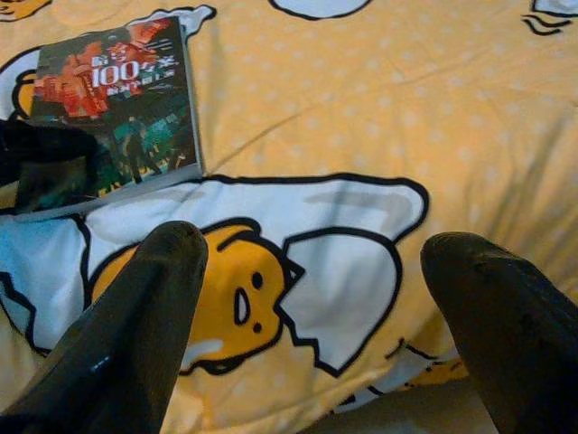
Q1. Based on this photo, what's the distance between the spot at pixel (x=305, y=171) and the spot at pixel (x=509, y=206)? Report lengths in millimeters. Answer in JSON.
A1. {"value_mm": 148}

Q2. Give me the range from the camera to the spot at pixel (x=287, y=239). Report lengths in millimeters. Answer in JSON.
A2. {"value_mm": 248}

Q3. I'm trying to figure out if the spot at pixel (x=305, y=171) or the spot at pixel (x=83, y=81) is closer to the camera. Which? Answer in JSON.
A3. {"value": "spot at pixel (x=305, y=171)"}

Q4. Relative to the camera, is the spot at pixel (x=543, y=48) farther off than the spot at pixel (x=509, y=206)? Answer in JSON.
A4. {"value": true}

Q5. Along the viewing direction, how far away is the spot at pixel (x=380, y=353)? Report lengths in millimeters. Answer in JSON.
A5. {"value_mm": 281}

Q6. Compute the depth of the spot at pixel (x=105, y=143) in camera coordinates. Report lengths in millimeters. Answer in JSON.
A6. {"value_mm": 282}

